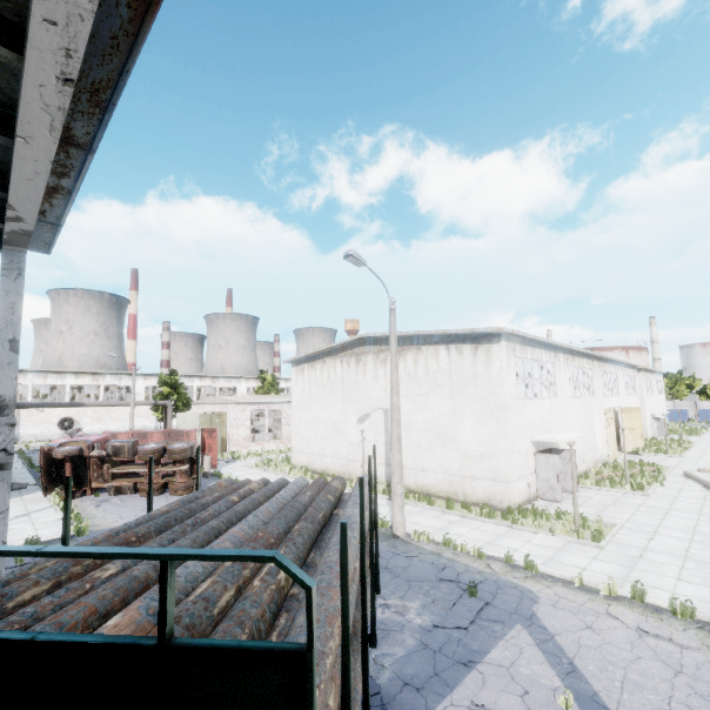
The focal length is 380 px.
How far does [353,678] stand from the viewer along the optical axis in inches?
128

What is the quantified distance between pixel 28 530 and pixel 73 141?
58.1ft

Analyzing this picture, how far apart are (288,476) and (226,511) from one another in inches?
830

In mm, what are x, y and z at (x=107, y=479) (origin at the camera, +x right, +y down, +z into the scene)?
(-13684, 6888, 20750)

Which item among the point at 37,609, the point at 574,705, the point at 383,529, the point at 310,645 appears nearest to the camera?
the point at 310,645

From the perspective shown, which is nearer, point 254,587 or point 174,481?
point 254,587

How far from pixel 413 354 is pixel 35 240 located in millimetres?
16549

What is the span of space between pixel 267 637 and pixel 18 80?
566 centimetres

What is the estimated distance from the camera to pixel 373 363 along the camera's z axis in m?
22.7

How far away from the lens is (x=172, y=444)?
2110 centimetres

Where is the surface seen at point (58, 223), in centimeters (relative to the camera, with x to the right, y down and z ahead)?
(-485, -214, 622)

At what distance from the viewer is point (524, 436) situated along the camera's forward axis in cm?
1797

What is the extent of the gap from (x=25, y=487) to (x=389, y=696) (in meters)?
26.1

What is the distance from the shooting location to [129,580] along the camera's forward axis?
292 cm

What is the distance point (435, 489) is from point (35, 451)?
45.3 meters

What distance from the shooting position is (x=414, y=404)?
20.3m

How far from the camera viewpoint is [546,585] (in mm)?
9937

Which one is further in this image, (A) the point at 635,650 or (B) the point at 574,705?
(A) the point at 635,650

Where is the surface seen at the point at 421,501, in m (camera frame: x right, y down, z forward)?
(3.26, 7.18, 18.25)

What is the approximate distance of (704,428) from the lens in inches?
1965

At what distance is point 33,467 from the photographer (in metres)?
30.1

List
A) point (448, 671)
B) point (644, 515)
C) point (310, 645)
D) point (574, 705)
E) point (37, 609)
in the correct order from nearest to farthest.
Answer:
point (310, 645) < point (37, 609) < point (574, 705) < point (448, 671) < point (644, 515)

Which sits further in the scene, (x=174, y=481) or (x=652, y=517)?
(x=174, y=481)
